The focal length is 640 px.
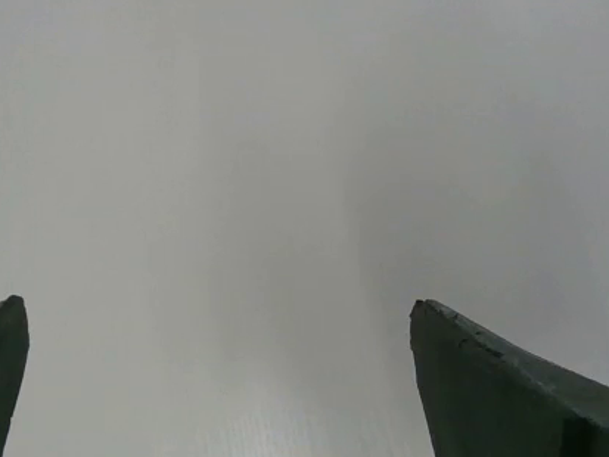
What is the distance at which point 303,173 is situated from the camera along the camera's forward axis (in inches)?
11.40

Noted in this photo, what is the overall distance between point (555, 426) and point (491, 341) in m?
0.03

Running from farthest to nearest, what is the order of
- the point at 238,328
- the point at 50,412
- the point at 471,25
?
the point at 50,412 > the point at 238,328 > the point at 471,25

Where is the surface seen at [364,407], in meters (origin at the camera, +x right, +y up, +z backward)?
(0.024, -0.073, -0.263)

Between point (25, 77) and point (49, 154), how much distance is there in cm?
6.0

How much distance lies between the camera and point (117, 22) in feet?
1.17

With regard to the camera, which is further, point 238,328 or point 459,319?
point 238,328

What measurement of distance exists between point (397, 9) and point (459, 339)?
19.3 centimetres

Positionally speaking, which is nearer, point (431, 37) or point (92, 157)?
point (431, 37)

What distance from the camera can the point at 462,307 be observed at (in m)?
0.25

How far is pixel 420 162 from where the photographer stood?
0.27m

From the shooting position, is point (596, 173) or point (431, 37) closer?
point (596, 173)

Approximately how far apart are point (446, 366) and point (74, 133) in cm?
29.6

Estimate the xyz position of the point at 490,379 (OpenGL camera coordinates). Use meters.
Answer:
(0.030, -0.025, -0.108)

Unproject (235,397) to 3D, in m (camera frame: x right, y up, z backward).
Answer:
(-0.032, -0.077, -0.290)

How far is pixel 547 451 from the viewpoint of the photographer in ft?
0.30

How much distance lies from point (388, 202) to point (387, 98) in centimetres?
4.5

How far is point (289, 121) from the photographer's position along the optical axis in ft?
0.97

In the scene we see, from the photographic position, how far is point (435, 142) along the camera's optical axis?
0.26m

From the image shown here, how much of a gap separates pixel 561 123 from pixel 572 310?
68mm

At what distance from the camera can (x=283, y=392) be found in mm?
280

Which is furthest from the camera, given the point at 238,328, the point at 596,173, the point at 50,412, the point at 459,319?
the point at 50,412

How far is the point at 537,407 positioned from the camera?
0.09 m
